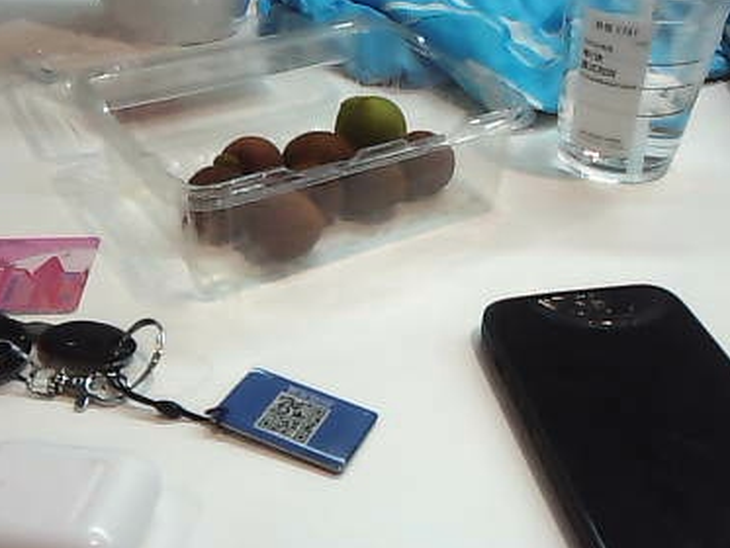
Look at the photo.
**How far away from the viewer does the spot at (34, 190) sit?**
42.1cm

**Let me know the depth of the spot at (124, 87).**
46.9cm

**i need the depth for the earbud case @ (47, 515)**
24.2cm

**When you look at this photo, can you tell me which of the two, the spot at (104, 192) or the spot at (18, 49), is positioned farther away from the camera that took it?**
the spot at (18, 49)

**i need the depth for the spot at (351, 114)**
42.7cm

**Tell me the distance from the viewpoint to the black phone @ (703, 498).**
26.4cm

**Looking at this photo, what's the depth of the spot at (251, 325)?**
34.2cm

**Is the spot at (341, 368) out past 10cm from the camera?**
yes

